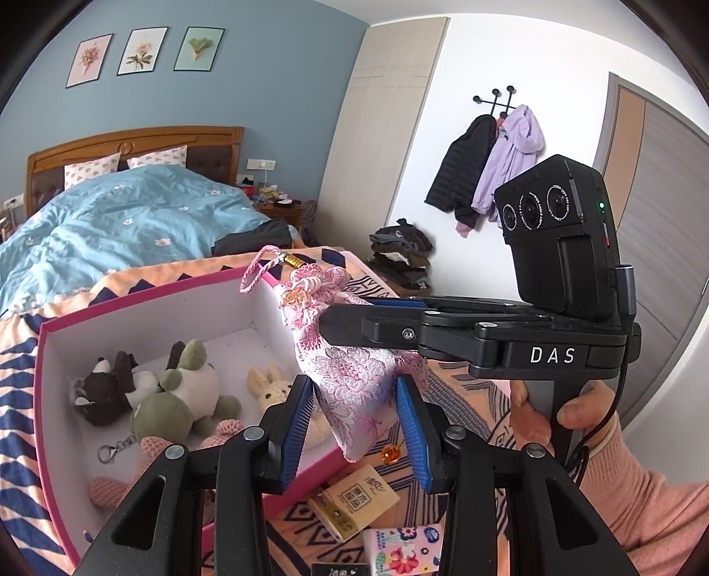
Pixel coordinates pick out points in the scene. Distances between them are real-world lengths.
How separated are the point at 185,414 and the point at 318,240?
2.422 meters

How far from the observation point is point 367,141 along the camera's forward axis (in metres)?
1.814

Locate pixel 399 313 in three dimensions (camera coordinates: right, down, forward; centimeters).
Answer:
(1.7, 0.0, 11.1)

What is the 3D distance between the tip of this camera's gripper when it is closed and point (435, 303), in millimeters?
70

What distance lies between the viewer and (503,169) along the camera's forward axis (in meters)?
1.103

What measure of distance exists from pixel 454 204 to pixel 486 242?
0.282 metres

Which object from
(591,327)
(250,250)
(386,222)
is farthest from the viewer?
(386,222)

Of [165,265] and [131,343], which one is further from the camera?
[165,265]

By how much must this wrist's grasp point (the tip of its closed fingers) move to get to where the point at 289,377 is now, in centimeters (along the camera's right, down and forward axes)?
(-8.4, 4.6, 19.6)

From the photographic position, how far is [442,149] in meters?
1.430

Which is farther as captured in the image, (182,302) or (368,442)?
(182,302)

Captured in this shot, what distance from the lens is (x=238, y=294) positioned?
326 mm

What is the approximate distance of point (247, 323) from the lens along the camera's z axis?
369mm

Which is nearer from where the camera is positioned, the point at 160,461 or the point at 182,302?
the point at 160,461

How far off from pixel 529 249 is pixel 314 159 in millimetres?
2415

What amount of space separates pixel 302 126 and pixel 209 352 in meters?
2.217

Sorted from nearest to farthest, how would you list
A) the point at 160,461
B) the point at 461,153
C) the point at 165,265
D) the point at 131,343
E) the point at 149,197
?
the point at 160,461 < the point at 131,343 < the point at 165,265 < the point at 149,197 < the point at 461,153

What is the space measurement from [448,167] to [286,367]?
1.531 m

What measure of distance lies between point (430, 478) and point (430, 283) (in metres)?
1.753

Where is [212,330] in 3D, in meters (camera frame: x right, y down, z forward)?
(-0.190, 0.023, 0.327)

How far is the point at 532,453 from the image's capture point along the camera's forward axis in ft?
0.201

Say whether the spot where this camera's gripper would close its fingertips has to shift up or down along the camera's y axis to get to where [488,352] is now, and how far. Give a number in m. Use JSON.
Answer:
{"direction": "up", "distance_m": 0.022}

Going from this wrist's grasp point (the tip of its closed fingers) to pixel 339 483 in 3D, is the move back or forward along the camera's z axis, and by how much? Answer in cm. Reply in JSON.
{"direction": "forward", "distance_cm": 8.8}

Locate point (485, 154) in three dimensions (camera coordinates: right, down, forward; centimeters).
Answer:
(69.0, -84.6, 116.5)

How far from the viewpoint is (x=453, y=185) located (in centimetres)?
136.2

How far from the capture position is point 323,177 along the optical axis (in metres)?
2.265

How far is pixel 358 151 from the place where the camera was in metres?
1.904
